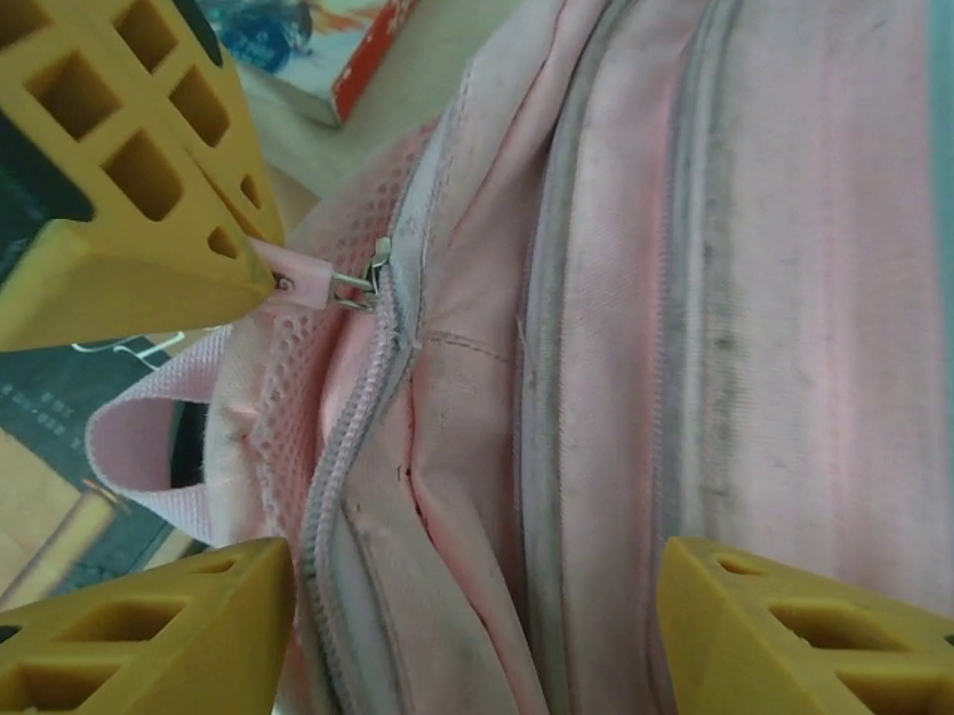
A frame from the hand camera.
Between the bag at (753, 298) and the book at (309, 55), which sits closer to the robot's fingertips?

The bag

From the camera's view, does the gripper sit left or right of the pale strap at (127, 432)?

Right

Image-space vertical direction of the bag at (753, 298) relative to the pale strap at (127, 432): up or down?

Up

